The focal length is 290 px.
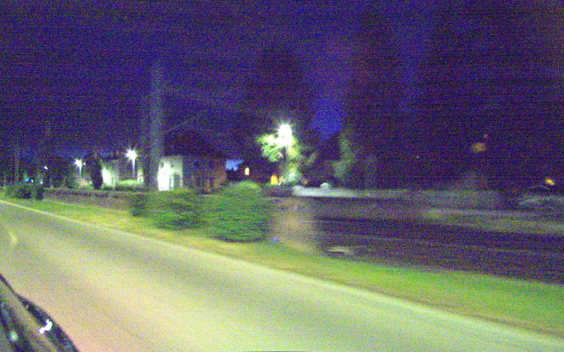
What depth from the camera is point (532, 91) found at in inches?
590

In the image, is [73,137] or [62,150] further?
[62,150]

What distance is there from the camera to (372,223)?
13296 millimetres

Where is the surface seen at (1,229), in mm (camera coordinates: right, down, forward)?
(-9130, 1739, 9674)

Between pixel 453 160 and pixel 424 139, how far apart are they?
2.07 meters

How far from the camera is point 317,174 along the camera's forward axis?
43727mm

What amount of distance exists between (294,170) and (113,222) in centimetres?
2199

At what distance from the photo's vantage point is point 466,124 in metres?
18.1

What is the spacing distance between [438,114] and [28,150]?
43092mm

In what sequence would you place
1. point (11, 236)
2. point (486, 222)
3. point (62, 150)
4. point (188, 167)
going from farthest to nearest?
point (188, 167), point (62, 150), point (486, 222), point (11, 236)

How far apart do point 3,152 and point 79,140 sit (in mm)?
26918

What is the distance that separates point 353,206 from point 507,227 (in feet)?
20.2

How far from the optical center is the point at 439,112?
18.5m

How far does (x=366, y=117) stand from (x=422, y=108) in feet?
12.3

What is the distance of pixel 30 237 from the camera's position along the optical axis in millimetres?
7979

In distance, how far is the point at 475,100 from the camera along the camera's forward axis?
18.5 m

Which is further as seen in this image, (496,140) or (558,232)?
(496,140)

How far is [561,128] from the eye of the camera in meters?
14.8

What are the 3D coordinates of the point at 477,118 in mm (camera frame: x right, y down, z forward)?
(12230, -3358, 17938)

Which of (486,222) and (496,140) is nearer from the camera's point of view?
(486,222)

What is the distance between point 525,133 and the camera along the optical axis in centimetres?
1585

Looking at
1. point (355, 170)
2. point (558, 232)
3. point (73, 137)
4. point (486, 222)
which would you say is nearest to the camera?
point (558, 232)

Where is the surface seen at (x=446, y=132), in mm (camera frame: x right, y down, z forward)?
(10753, -2647, 18606)
